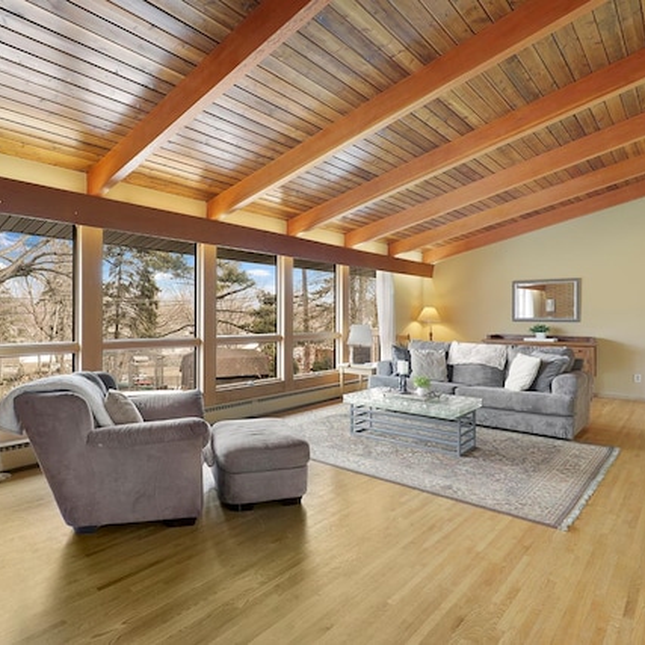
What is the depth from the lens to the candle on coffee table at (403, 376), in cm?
479.3
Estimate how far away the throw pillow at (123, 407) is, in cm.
288.1
